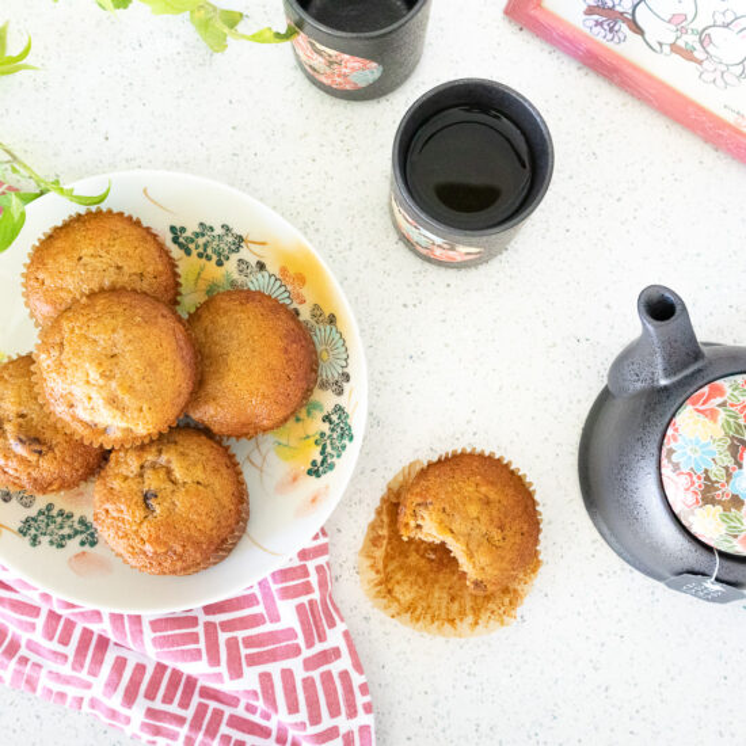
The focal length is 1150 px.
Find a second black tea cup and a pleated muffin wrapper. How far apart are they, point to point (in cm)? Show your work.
Second black tea cup: at (468, 171), depth ≈ 54.7 cm
Pleated muffin wrapper: at (434, 570), depth ≈ 57.8 cm
Offset across the image ≈ 19.6 cm
Depth offset = 57.8 - 54.7 = 3.1 cm
Total distance = √(offset across the image² + depth offset²) = √(19.6² + 3.1²) = 19.8 cm
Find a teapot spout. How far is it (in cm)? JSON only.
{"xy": [657, 345], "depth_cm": 46.8}
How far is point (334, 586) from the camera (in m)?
0.58
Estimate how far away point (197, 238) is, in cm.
55.4
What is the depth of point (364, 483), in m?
0.58
